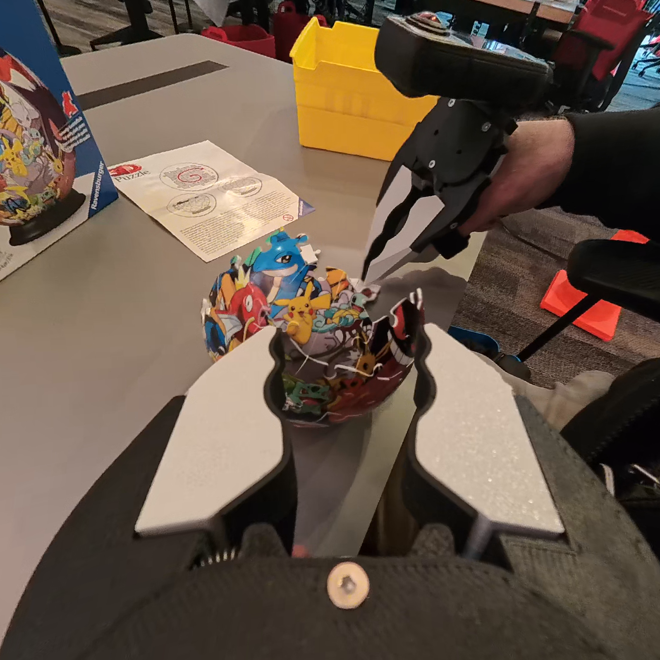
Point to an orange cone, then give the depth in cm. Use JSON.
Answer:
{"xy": [600, 319], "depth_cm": 128.5}

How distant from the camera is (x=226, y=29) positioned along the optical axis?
250.0 centimetres

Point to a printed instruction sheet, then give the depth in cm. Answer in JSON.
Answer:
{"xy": [211, 198], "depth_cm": 39.7}

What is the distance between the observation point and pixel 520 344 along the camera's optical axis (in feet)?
4.051

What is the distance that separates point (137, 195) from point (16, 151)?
0.359 feet

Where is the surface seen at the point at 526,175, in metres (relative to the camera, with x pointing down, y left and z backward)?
(-0.116, -0.151, -0.255)

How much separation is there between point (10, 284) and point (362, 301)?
1.029ft

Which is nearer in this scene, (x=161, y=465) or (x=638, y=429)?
(x=161, y=465)

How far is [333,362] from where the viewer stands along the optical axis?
0.143 meters

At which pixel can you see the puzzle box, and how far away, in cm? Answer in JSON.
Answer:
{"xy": [17, 129], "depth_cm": 28.3}

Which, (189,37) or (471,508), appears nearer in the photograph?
(471,508)

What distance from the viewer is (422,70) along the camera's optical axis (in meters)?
0.186

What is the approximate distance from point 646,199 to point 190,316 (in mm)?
372

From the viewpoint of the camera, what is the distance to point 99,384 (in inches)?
9.51

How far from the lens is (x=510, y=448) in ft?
0.231

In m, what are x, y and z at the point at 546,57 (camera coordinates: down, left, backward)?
(-1.498, -1.208, -1.900)

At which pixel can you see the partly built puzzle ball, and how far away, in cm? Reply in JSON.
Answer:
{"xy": [297, 301], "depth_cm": 14.7}

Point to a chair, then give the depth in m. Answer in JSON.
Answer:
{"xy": [649, 266], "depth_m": 0.261}

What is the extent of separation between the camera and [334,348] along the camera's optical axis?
0.467ft

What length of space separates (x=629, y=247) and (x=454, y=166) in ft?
0.591

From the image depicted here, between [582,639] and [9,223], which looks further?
[9,223]

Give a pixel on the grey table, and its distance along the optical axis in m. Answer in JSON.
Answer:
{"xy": [82, 387], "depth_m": 0.239}

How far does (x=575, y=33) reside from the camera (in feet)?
5.446
